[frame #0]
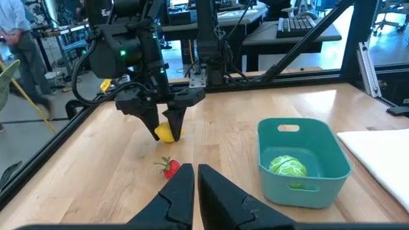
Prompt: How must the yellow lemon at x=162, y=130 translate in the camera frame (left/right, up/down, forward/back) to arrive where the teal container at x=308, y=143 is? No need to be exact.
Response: right: 246 mm, then down: 23 mm, then back: 72 mm

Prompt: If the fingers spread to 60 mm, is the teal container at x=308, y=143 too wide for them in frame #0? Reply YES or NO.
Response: YES

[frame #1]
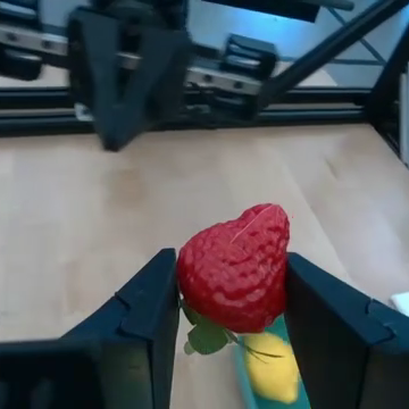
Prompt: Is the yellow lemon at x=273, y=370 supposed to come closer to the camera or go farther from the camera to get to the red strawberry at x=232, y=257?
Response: closer

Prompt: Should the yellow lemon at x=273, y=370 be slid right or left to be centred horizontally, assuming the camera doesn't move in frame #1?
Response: left

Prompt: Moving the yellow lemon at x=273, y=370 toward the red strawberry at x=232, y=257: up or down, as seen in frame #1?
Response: up

